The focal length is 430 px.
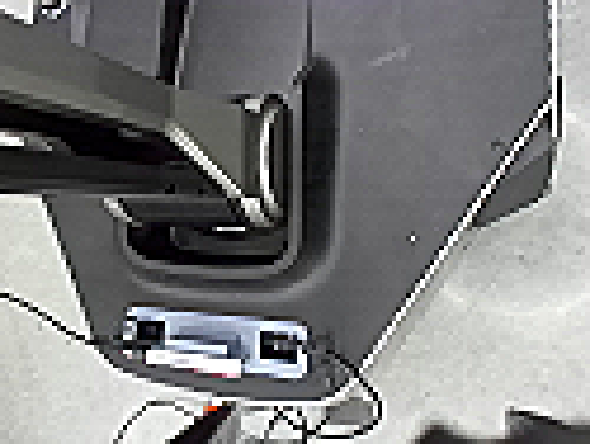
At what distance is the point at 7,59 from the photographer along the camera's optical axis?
0.625 feet

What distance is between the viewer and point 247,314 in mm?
437

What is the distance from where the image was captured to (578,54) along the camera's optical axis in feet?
1.969

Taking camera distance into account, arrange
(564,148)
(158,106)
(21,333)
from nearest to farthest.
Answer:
1. (158,106)
2. (564,148)
3. (21,333)

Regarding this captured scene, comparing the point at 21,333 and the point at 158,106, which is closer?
the point at 158,106

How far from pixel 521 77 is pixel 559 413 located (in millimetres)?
513

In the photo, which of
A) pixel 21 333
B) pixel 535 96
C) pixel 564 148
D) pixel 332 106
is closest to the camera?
pixel 535 96

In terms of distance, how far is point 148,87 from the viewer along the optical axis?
27.3cm

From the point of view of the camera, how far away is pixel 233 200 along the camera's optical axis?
0.366 meters

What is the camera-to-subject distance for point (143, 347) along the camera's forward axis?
0.459 m

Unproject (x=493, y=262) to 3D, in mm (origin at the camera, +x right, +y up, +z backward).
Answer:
(307, -62, -646)

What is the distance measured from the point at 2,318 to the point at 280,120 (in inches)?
40.55

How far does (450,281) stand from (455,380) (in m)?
0.164

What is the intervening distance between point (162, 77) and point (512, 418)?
0.520 metres

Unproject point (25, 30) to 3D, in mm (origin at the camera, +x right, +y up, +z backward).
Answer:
(-122, 87, -199)

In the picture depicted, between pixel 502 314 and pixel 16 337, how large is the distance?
3.518 ft

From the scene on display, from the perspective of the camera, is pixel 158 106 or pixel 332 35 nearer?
pixel 158 106

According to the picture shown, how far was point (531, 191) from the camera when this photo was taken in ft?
1.346

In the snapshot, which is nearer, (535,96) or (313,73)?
(535,96)

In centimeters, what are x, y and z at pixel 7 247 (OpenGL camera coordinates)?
(-71.4, -6.5, -109.3)

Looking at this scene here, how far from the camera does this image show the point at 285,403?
1.389 feet

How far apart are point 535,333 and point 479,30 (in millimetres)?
471

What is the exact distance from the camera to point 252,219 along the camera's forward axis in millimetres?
380
